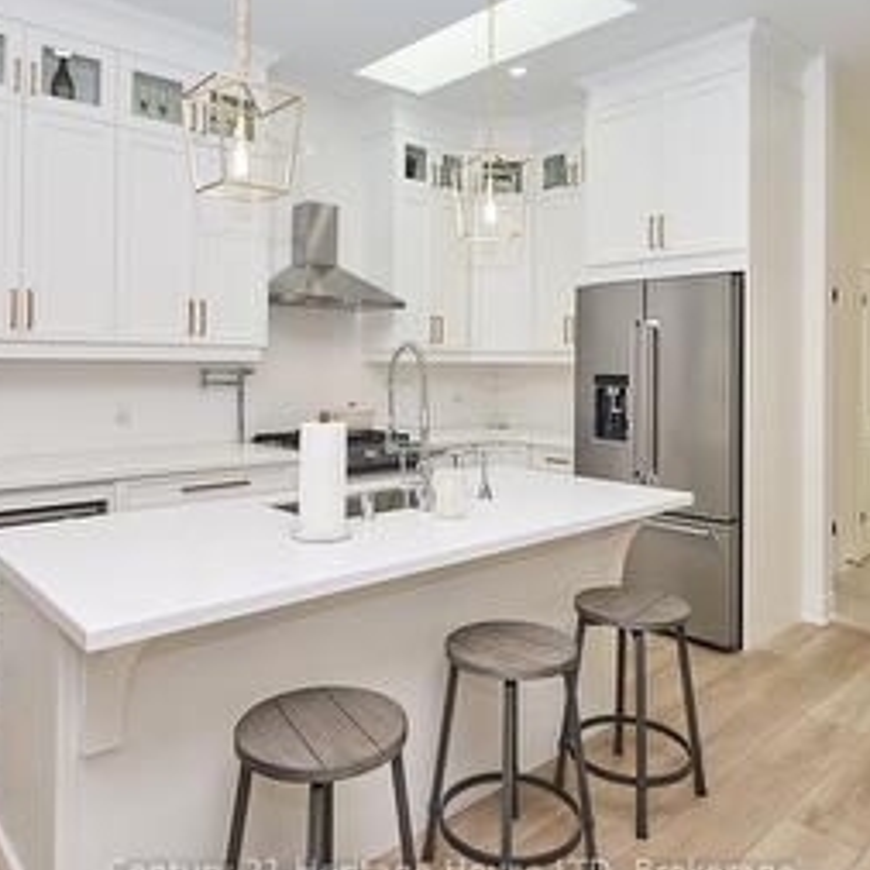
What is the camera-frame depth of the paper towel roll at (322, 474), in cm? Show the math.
Opposite edges: (323, 421), (321, 541)
Real span across the view ≈ 29.1 cm
Apparent span = √((323 − 321)² + (541 − 421)²) = 120 px
Focal length ≈ 750 px
Distance from the camera = focal length × real span / apparent span = 750 × 29.1 / 120 = 181.9 cm
